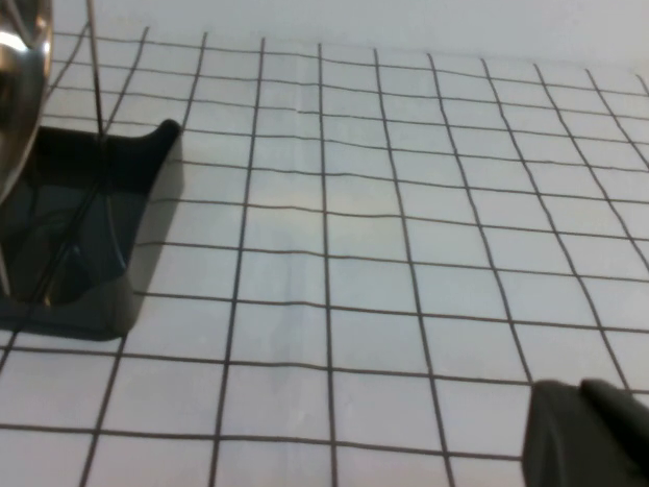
What's the depth to the point at [475, 130] in centimetres? Round it. Tell me briefly. The camera sees the point at [475, 130] at a depth of 49 centimeters.
what depth is the point at [120, 171] at
(in centimetres) Round it. Tell me briefly. Along the camera's viewing axis, the point at [120, 171] is 39 centimeters out.
How far off is the point at [267, 191] from the point at [51, 412] in centimetres? Round it. Tell me briefly. The point at [51, 412] and the point at [267, 191] sit about 19 centimeters from each other.
Need the camera-distance difference: the point at [240, 160] minus the point at [51, 412]. (in centimetres) Round it. Tell me briefly. The point at [240, 160] sits deeper in the scene than the point at [51, 412], by 16 centimeters.
